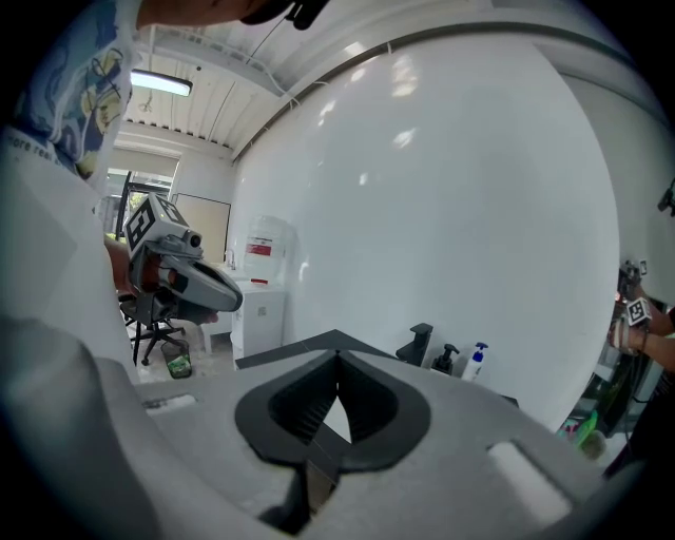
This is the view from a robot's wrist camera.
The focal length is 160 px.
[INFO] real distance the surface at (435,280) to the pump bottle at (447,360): 27 centimeters
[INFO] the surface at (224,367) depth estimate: 115 centimeters
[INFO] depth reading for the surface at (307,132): 103 centimeters
